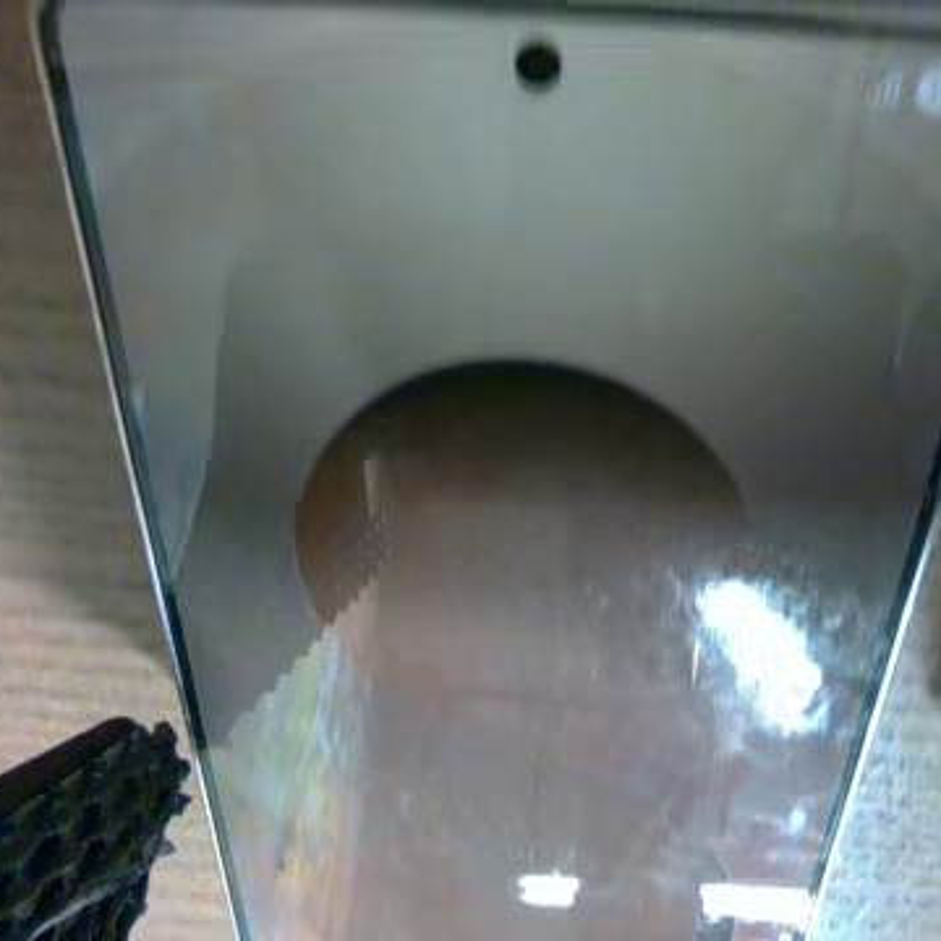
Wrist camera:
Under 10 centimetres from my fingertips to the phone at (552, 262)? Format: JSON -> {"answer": true}
